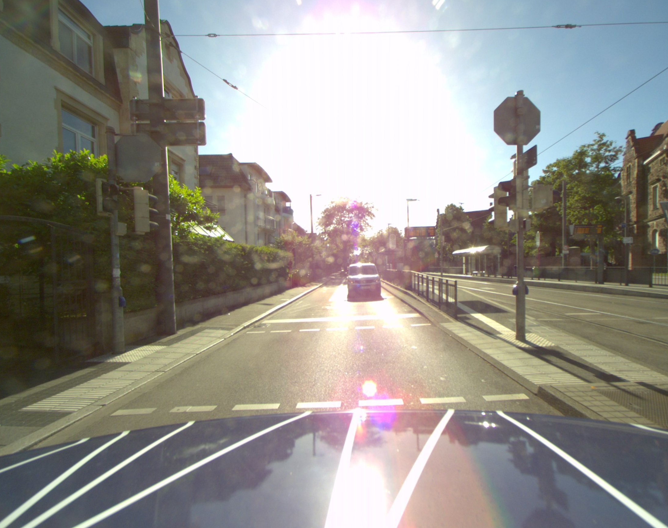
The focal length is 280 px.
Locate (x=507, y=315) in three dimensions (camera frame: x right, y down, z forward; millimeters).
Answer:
(4948, 1447, 7402)

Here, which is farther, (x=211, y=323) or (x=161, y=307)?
(x=211, y=323)

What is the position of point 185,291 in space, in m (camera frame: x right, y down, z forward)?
(-3.76, 0.71, 7.44)

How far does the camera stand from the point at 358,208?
57.0 m

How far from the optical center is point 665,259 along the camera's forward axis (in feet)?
79.8

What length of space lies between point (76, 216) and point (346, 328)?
20.7 feet

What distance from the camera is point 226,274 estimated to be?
995cm

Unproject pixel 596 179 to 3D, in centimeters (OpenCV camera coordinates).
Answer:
(3103, -993, 3020)

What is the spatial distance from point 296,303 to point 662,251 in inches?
1411

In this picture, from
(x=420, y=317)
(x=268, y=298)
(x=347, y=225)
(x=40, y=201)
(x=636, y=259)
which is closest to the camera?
(x=40, y=201)

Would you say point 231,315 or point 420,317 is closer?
point 420,317

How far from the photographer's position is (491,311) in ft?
26.1

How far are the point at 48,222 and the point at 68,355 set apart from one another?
268 centimetres

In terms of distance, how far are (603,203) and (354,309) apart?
1536 inches

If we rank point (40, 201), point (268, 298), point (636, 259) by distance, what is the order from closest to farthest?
point (40, 201) → point (268, 298) → point (636, 259)

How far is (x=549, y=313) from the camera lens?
25.7ft

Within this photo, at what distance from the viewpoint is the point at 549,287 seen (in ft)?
49.8

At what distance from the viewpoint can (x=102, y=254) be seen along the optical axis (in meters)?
5.46

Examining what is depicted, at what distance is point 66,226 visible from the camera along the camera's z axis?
6.02 metres

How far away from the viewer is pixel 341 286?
24007 millimetres

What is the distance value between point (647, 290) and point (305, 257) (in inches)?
956

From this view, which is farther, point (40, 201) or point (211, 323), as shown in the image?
point (211, 323)

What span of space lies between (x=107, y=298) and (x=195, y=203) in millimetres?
3992
